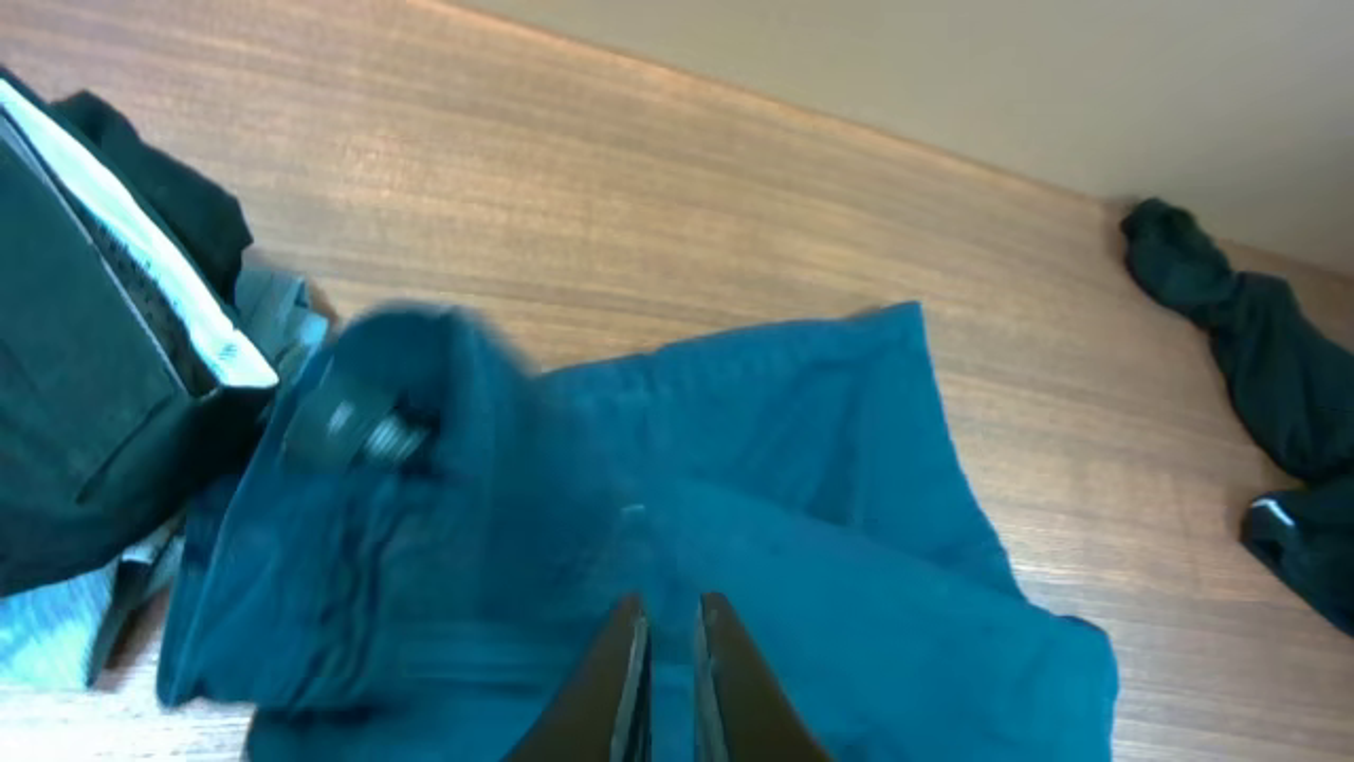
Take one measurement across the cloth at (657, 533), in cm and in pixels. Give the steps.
Physical span ≈ 45.9 cm
Endpoints: (187, 533), (993, 533)
Span in pixels = 993 - 187 = 806 px
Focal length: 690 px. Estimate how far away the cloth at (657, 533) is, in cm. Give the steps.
Depth = focal length × physical span / span in pixels = 690 × 45.9 / 806 = 39.3 cm
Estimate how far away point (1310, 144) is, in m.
0.61
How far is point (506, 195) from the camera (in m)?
0.45
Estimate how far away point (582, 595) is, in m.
0.35
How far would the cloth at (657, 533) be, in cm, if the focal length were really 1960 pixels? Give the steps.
Depth = focal length × physical span / span in pixels = 1960 × 45.9 / 806 = 111.6 cm
